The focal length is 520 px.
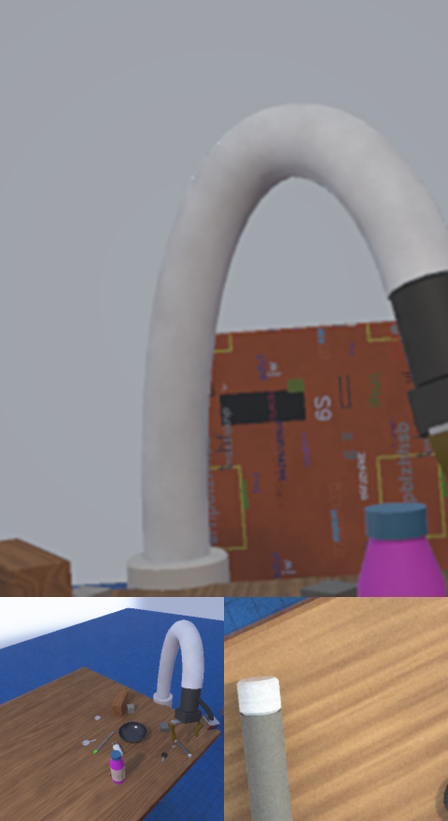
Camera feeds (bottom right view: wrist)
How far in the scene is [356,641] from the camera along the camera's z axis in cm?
16.6

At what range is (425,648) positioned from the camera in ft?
0.57

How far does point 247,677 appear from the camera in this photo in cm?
15.9

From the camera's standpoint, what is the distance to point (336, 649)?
0.540 feet
